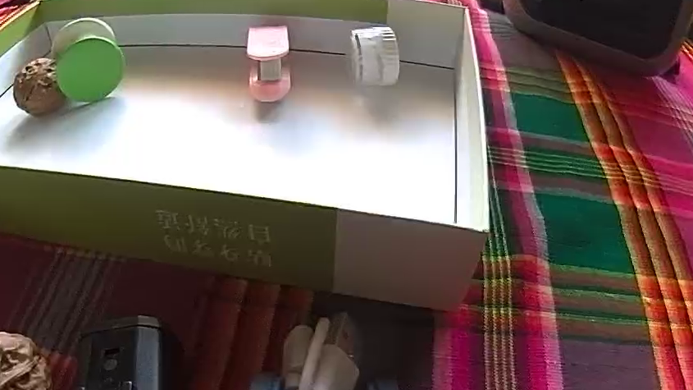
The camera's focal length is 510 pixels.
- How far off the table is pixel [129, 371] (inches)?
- 0.8 in
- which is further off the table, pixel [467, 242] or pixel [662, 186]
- Pixel [467, 242]
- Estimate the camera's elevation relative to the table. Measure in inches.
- 4.9 in
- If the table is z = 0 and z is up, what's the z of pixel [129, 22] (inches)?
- 0.7 in
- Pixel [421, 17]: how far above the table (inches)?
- 1.2 in
